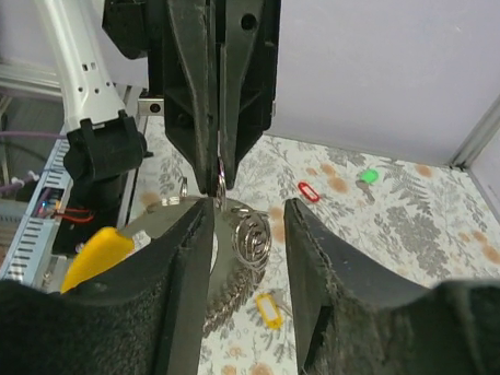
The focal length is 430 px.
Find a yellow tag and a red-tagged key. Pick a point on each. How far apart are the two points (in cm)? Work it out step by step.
Yellow tag: at (268, 309), depth: about 55.6 cm
Red-tagged key: at (303, 186), depth: about 75.8 cm
Gap in the image plane: about 16.1 cm
Depth gap = 75.8 - 55.6 = 20.2 cm
Straight-line distance = sqrt(gap in the image plane^2 + depth gap^2) = sqrt(16.1^2 + 20.2^2) = 25.8 cm
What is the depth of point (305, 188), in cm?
75.3
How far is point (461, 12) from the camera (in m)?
0.774
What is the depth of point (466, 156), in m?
0.991
